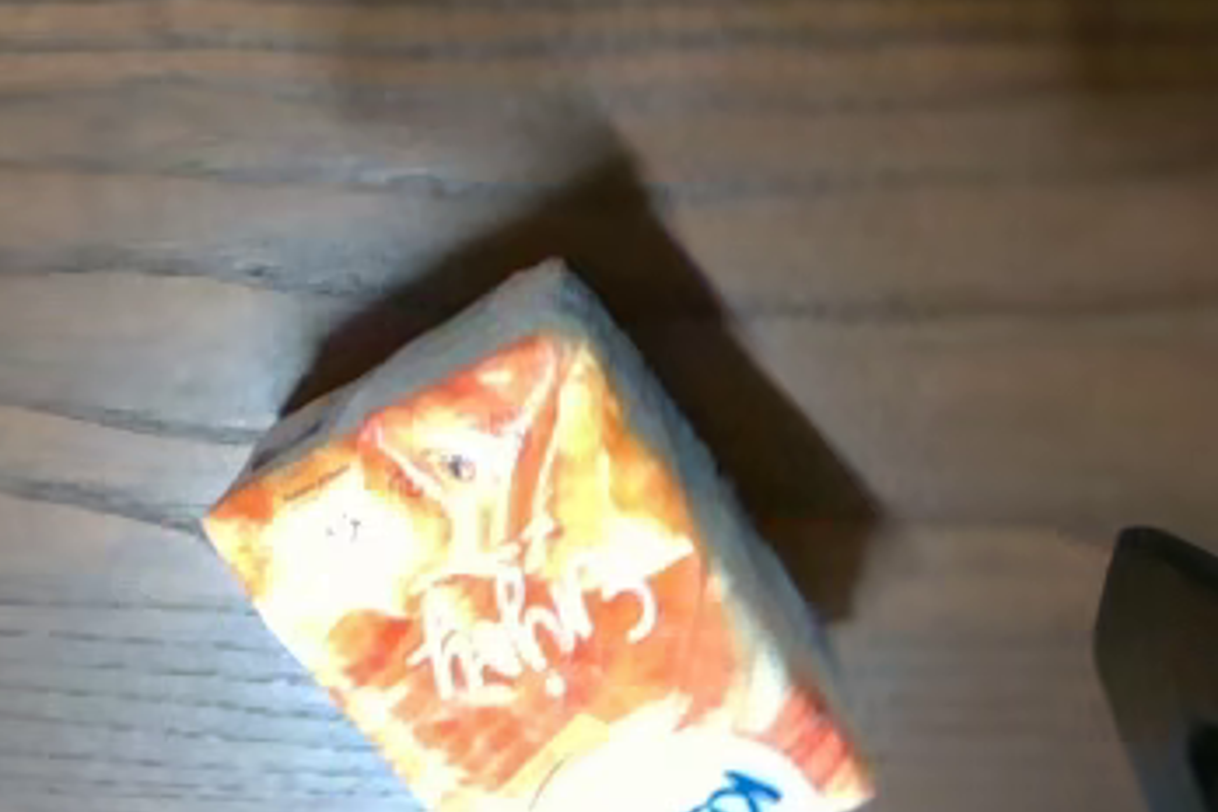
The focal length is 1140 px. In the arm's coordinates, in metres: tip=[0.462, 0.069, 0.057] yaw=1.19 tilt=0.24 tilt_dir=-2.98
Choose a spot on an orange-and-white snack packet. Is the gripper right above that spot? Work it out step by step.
Orange-and-white snack packet: at (491, 551)
Spot straight below the gripper: (525, 488)
Error right in the image ≈ -0.003 m
Error up in the image ≈ -0.008 m
Image right, in the arm's axes = (cos(yaw), sin(yaw)) = (cos(1.19), sin(1.19)) = (0.372, 0.928)
Image up, in the arm's axes = (-sin(yaw), cos(yaw)) = (-0.928, 0.372)
Move = error right · image right + error up · image up = -0.003 · (0.372, 0.928) + (-0.008) · (-0.928, 0.372) = (0.006, -0.006) m
Goal = tip + move = (0.462, 0.069) + (0.006, -0.006) = (0.468, 0.063) m
Distance to move = √(0.006² + (-0.006)²) = 0.008 m
Lined up (within 0.02 m)? 0.008 < 0.02, so yes
